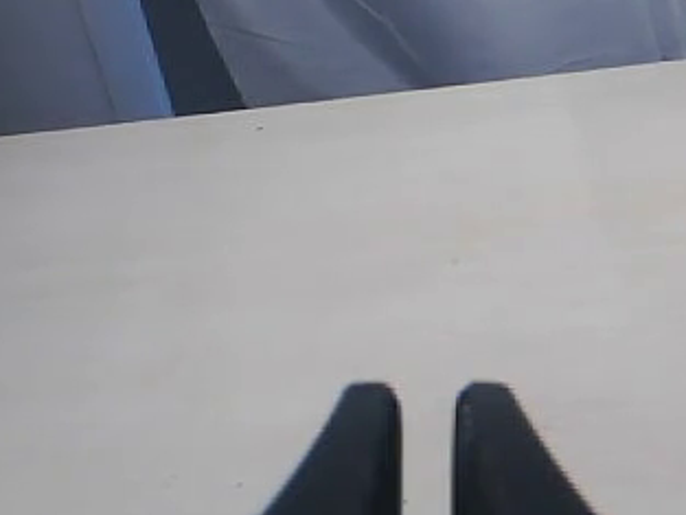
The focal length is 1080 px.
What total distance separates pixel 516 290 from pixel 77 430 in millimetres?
196

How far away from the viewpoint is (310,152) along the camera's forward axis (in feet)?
2.13

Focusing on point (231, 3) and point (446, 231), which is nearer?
point (446, 231)

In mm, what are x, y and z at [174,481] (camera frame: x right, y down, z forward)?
(-64, 84, 425)

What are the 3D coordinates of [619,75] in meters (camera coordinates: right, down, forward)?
(0.173, -0.114, 0.660)

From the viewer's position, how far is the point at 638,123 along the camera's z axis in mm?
598

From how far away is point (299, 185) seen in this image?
0.61 meters

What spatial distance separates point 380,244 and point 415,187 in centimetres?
5.7

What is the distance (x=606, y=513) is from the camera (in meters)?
0.37

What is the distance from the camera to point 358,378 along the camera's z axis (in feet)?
1.49

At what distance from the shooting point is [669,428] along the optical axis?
394 millimetres

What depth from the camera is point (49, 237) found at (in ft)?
2.02

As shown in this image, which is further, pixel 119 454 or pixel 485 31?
pixel 485 31

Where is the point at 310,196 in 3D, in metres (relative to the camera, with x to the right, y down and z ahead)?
(-0.018, -0.034, 0.600)

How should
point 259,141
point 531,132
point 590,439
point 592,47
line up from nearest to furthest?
point 590,439
point 531,132
point 259,141
point 592,47

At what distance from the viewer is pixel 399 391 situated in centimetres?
44.3

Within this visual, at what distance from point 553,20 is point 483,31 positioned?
0.206 ft

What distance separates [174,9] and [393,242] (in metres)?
0.55

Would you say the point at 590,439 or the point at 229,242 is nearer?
the point at 590,439

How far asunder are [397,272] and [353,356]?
6.3 centimetres

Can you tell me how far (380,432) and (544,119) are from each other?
54.4cm

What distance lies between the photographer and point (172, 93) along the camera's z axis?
3.494ft

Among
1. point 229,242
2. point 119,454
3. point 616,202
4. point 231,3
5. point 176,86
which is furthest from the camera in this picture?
point 176,86
